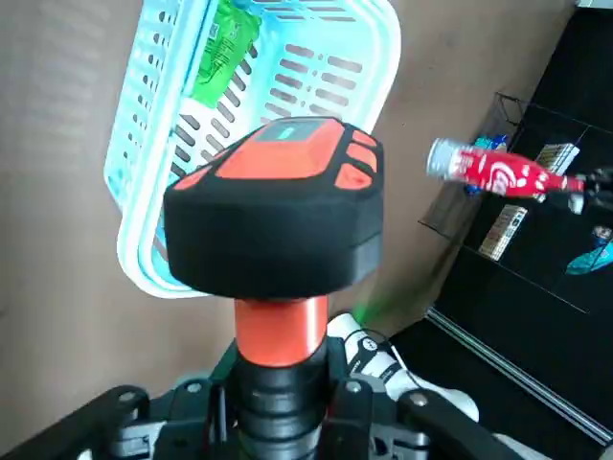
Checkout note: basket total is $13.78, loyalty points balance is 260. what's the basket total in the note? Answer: The basket total is $13.78.
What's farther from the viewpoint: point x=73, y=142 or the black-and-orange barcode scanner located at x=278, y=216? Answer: point x=73, y=142
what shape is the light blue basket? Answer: It's roughly rectangular with rounded corners.
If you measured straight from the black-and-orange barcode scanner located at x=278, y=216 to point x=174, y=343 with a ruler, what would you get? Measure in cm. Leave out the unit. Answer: 61.0
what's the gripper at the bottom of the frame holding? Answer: a black and orange barcode scanner
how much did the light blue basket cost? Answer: can't tell from the photo
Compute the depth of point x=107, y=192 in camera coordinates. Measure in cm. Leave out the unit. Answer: 43.2
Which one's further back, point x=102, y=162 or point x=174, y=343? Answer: point x=174, y=343
